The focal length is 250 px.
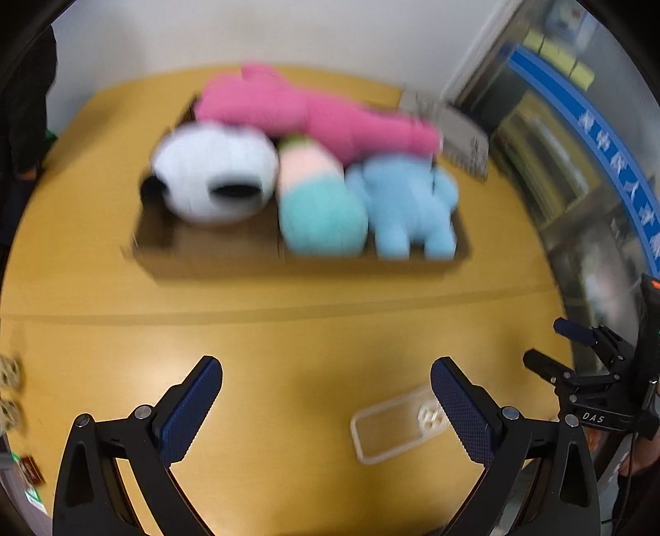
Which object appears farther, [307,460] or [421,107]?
[421,107]

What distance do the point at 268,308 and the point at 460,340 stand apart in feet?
1.007

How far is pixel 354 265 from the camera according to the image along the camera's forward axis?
30.3 cm

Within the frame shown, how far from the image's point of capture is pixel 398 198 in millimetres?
328

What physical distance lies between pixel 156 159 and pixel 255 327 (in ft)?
0.819

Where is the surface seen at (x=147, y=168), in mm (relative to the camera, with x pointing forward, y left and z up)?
(340, 325, 209)

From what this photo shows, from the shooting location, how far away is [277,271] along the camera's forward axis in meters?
0.292

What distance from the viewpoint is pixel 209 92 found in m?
0.263

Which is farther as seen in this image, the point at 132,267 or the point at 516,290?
the point at 516,290

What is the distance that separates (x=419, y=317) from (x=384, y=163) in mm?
240

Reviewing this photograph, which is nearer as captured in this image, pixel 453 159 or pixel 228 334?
pixel 228 334

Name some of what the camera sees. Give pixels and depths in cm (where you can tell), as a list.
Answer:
- cardboard box (215, 258): 23.7 cm
- blue strip (611, 136)
- pink plush (314, 111): 28.4 cm
- panda plush (215, 177): 22.7 cm
- grey cloth bag (462, 136): 56.8 cm
- blue plush (408, 206): 32.2 cm

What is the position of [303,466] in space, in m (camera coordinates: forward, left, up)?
(0.253, 0.028, -0.224)

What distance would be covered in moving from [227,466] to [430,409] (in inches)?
11.31

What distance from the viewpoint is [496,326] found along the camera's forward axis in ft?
1.332

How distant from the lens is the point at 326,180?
0.918ft

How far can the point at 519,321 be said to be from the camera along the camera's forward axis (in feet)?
1.415

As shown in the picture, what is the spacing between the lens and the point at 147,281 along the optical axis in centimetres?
28.2
